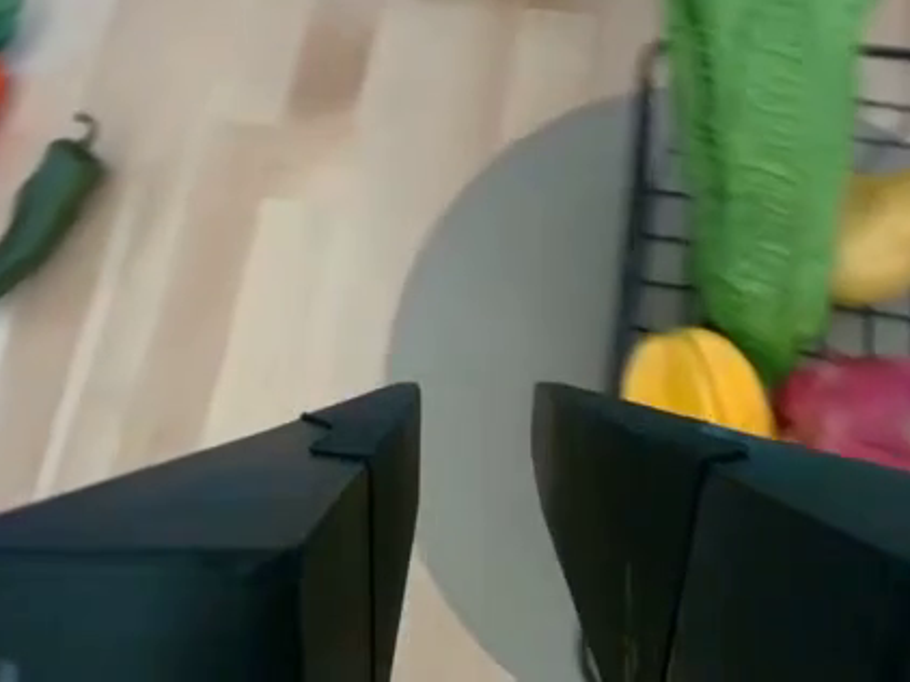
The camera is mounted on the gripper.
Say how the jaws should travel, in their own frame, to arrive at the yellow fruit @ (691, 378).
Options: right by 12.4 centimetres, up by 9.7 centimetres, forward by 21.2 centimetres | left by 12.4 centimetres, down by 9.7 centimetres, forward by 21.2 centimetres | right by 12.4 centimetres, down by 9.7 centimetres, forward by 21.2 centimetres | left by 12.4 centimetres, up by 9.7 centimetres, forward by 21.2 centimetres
right by 12.4 centimetres, down by 9.7 centimetres, forward by 21.2 centimetres
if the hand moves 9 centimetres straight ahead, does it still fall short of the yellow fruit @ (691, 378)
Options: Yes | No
Yes
